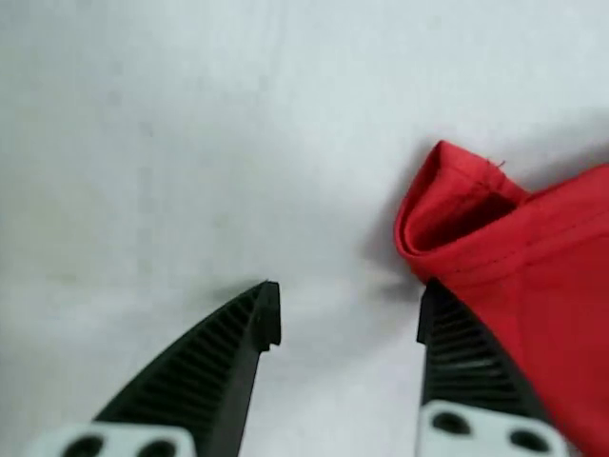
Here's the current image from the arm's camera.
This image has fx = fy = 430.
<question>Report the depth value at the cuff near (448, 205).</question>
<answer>about 12.4 centimetres</answer>
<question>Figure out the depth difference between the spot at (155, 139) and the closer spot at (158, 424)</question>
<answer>about 4.1 centimetres</answer>
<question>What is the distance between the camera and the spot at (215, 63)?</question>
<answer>about 11.7 centimetres</answer>
